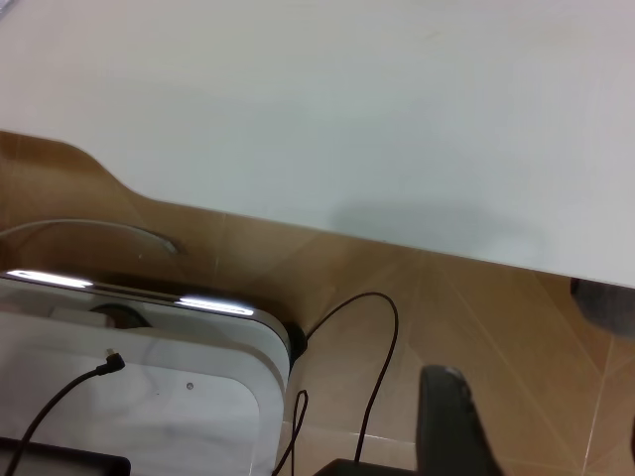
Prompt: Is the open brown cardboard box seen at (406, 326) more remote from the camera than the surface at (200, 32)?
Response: no open brown cardboard box in view

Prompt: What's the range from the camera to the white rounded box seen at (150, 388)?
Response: about 80.6 centimetres

